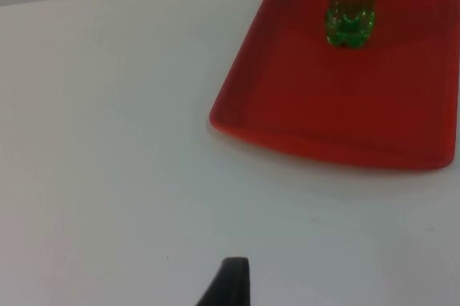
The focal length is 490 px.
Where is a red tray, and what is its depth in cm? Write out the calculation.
Location: (373, 106)
Edges: (239, 51), (459, 67)
Apparent span = √((459 − 239)² + (67 − 51)²) = 221 px
Real span ≈ 25.6 cm
Depth = focal length × real span / apparent span = 490 × 25.6 / 221 = 56.8 cm
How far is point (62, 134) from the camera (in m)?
0.538
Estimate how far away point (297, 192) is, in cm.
47.8
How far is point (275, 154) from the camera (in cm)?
51.0
